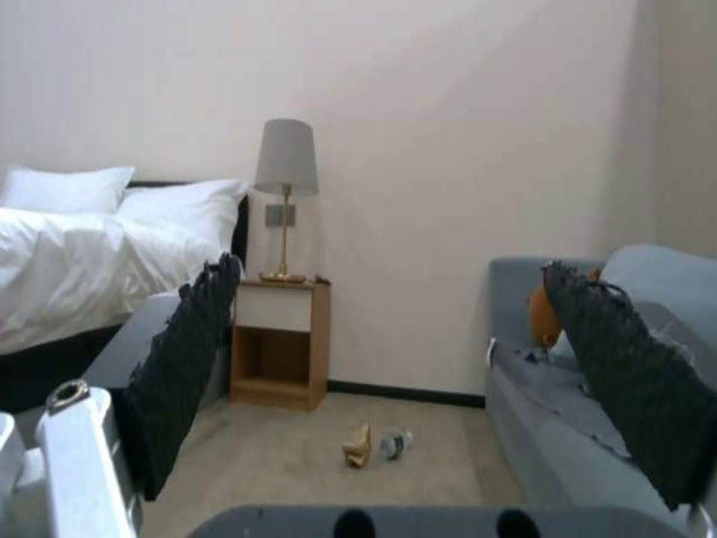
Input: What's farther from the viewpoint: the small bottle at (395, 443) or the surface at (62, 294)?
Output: the small bottle at (395, 443)
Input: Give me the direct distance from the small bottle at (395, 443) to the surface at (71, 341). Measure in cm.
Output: about 101 centimeters
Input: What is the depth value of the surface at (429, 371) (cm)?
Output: about 192 centimeters
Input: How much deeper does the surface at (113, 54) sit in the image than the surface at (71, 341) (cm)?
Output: about 128 centimeters
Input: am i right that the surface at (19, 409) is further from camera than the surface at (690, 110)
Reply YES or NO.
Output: NO
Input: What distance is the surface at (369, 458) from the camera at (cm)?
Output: about 128 centimeters
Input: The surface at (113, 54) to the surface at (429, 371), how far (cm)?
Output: about 240 centimeters
